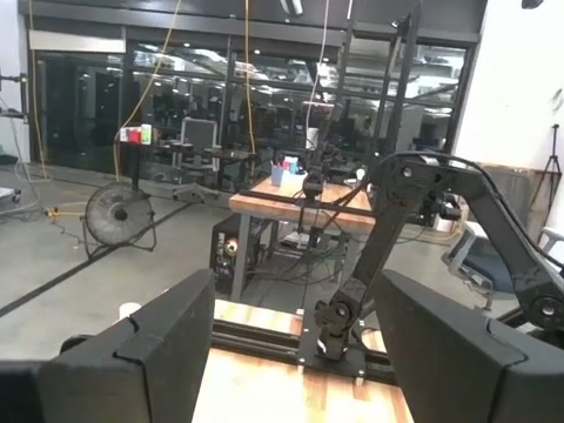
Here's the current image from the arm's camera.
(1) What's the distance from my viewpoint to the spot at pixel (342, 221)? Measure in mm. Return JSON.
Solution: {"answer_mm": 1918}
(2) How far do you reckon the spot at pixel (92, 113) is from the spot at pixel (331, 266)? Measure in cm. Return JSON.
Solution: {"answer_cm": 373.8}
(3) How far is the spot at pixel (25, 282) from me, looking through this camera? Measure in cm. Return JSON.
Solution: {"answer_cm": 251.9}
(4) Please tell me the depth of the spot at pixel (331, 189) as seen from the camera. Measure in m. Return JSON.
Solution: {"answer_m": 2.348}
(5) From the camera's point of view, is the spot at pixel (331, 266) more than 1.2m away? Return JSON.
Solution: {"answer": true}
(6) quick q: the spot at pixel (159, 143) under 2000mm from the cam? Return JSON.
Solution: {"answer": false}
